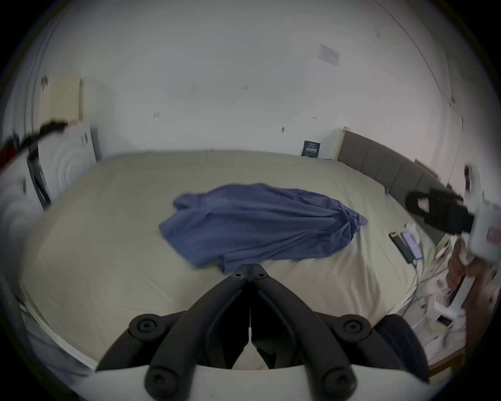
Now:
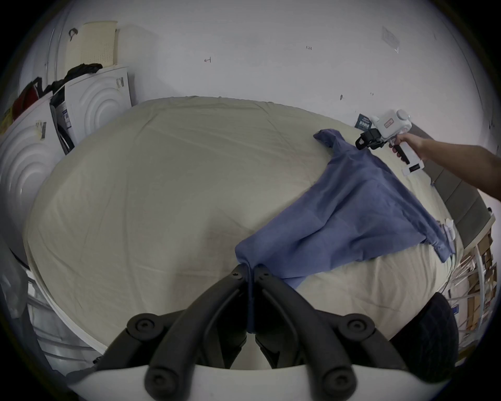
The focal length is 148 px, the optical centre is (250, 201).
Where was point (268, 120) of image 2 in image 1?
[200, 175]
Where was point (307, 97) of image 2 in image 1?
[249, 137]
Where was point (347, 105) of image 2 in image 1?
[289, 135]
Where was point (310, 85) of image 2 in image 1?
[251, 125]
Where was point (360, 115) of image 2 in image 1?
[305, 142]
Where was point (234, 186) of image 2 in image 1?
[152, 250]
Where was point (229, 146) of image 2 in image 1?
[156, 213]
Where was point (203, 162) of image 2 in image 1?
[135, 231]
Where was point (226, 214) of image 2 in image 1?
[144, 272]
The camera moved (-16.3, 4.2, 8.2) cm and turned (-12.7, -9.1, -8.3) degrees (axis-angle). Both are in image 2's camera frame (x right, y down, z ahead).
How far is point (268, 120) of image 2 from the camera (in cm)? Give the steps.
Match in image 1: (200, 175)
Lens distortion: too large to triangulate
Depth by eye ≈ 51.5 cm
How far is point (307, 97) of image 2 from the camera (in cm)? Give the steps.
Match in image 1: (249, 137)
Lens distortion: too large to triangulate
Depth by eye ≈ 83.6 cm
